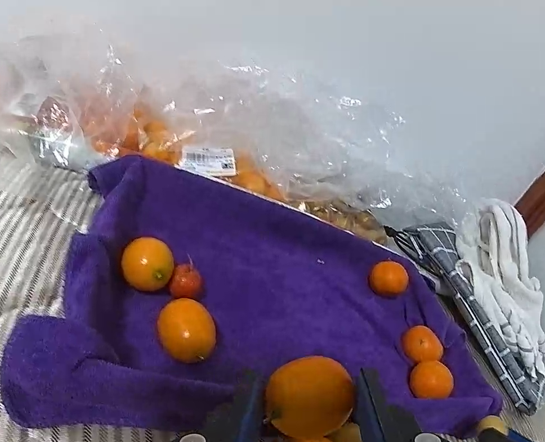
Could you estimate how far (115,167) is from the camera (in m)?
0.259

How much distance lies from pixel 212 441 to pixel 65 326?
0.284 feet

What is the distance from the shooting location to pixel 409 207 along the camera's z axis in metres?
0.428

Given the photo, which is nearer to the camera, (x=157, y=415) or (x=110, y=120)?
(x=157, y=415)

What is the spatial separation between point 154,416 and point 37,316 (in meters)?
0.069

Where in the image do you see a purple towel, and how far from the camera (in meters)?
(269, 285), 0.277 meters

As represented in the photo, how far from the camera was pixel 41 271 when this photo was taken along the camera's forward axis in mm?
184

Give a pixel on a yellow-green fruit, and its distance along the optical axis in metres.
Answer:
(347, 441), 0.160 metres

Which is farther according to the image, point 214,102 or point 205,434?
point 214,102

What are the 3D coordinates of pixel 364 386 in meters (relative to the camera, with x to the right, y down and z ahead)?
(0.029, 0.052, 0.098)

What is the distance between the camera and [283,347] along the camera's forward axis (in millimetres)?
227

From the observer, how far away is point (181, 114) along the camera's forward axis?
1.132 feet

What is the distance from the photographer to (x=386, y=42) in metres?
0.404

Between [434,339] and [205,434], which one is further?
[434,339]

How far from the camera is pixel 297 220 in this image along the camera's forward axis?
34.1 cm

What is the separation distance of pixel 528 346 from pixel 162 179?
486 millimetres

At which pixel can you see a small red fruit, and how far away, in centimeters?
(186, 282), 21.2 centimeters

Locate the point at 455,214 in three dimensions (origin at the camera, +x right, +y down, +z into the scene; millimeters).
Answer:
(257, -18, 445)

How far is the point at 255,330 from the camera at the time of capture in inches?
8.95

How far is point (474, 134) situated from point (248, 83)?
385 mm
